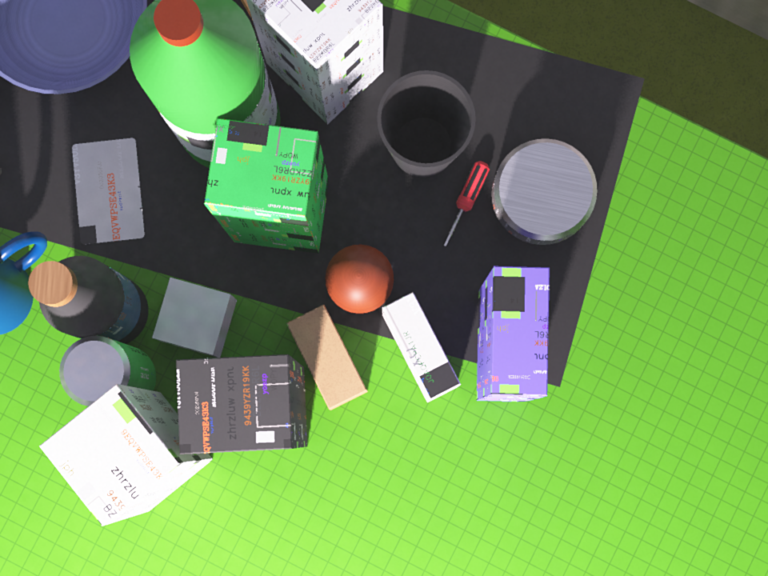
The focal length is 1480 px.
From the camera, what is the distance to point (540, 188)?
1.212m

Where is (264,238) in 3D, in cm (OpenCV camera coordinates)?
(-9.6, -4.0, 119.1)

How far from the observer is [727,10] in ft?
6.160

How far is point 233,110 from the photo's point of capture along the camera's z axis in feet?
3.442

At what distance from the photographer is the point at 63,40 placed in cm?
125.7

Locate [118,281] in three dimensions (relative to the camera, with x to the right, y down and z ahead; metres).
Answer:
(-0.200, -0.005, 1.115)

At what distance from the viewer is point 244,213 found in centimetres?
105.7

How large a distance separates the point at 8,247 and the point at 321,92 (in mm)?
271

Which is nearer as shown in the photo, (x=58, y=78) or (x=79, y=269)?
(x=79, y=269)

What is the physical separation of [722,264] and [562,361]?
0.517 ft

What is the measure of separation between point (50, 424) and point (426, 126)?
0.402 metres

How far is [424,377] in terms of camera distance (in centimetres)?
115.5

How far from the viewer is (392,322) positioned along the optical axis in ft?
3.802

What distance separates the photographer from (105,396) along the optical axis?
102.8cm

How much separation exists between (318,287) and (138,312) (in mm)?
152

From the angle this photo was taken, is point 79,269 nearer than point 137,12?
Yes
